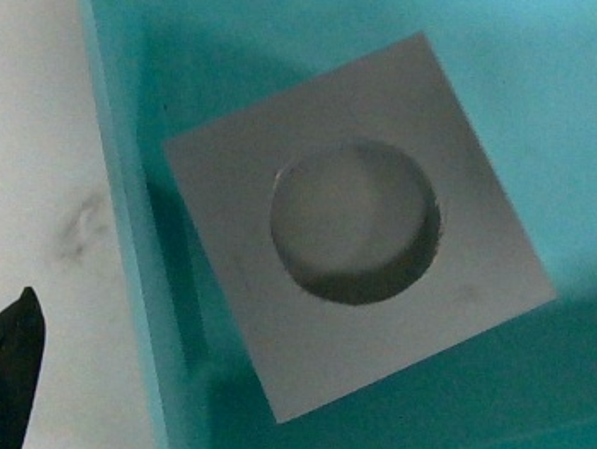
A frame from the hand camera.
Prompt: quick check: pixel (340,169) or pixel (497,443) closer to cam? Use a full sentence.
Response: Between pixel (340,169) and pixel (497,443), the lens is nearest to pixel (340,169).

Prompt: camera to pixel (498,309) distance pls
Use a full sentence.
Response: Pixel (498,309) is at a depth of 20.6 cm.

Prompt: Given pixel (422,74) and pixel (52,366), return the one farther from the camera. Use a full sentence.
Response: Comparing pixel (422,74) with pixel (52,366), the object at greater depth is pixel (52,366).

